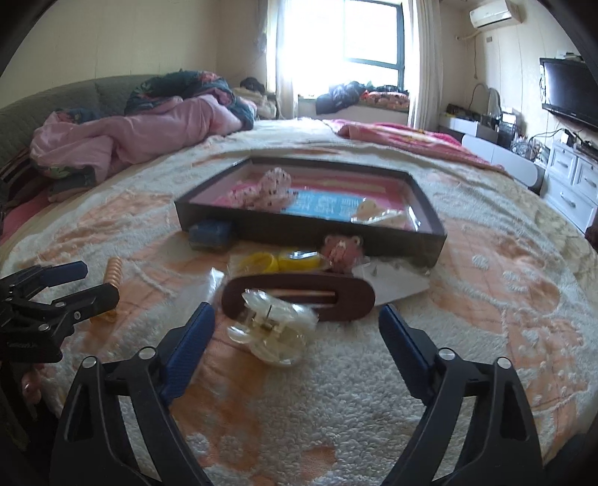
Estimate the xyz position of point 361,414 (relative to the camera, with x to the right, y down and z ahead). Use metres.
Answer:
(0.035, 0.090, 0.094)

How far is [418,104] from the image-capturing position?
205.5 centimetres

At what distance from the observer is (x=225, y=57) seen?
2.149 m

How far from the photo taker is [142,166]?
62.2 centimetres

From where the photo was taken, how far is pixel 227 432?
88 mm

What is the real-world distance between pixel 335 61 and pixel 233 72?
1438 mm

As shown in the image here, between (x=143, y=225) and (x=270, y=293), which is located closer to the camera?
(x=270, y=293)

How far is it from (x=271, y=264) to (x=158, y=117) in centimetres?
86.9

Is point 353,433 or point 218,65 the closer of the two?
point 353,433

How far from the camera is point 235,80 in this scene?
7.554 feet

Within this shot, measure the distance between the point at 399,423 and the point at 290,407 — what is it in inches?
2.43

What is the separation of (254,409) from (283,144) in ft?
2.466

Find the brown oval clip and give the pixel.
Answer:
(348,299)

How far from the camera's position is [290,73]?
210.8cm

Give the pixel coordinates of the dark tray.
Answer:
(430, 232)

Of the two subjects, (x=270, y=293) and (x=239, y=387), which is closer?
(x=239, y=387)

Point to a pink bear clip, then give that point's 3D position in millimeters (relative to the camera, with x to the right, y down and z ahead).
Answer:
(342,251), at (38, 4, 186)

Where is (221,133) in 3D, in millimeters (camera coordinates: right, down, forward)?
(-355, -527, 950)

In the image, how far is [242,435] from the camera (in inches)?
3.43

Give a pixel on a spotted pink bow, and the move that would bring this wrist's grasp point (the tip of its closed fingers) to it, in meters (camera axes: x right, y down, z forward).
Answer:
(269, 189), offset (-0.035, -0.107, 0.153)

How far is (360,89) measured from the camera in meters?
2.326
